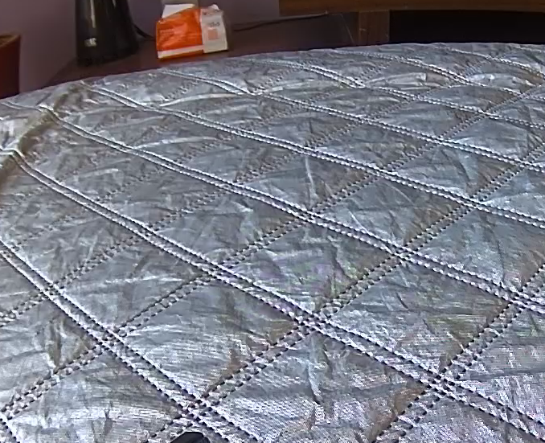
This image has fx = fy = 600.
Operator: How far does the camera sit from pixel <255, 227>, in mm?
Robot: approx. 258 millimeters
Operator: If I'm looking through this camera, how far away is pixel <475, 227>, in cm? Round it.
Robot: approx. 24 centimeters
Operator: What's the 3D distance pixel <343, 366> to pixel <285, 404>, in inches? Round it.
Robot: approx. 1 inch
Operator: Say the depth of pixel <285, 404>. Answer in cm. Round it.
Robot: approx. 17 centimeters
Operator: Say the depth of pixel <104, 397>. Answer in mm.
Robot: approx. 182 millimeters
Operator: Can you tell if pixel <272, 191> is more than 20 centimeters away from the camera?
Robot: yes
